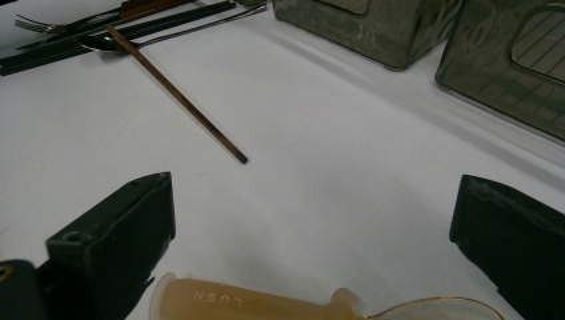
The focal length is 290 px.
Can you tell me which is farther away, the translucent amber plastic spoon at (267,303) or the spot at (321,92)? -> The spot at (321,92)
Can you tell me which is farther away, the spot at (123,194) or the spot at (281,110)? -> The spot at (281,110)
Can you tell me which is farther away, the spot at (340,254) or the spot at (417,43)? -> The spot at (417,43)
Can you tell me which is farther away, the spot at (176,175) or the spot at (487,307)? -> The spot at (176,175)
